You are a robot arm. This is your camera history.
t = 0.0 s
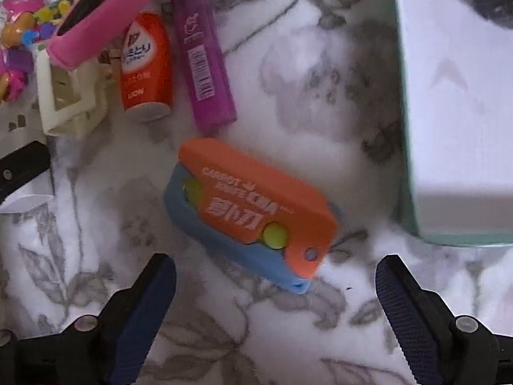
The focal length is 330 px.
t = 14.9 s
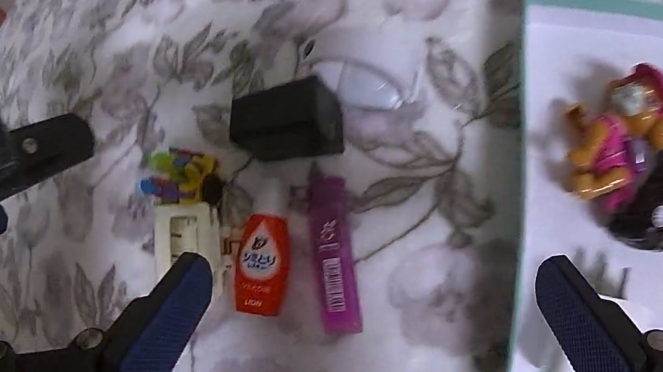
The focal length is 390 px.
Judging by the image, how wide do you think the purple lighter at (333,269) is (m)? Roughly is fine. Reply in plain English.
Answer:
0.02 meters, roughly.
